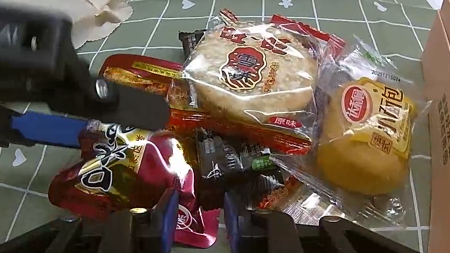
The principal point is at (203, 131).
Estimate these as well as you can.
Input: Where is the dark bar located with respect to the camera? Answer as x, y, z in millimeters, with axes x right, y down, z forward.
Output: 16, 19, 164
Input: Report x, y, z in millimeters for the red foil pouch, relative to the camera, with axes x right, y down, z forward.
Output: -43, 26, 165
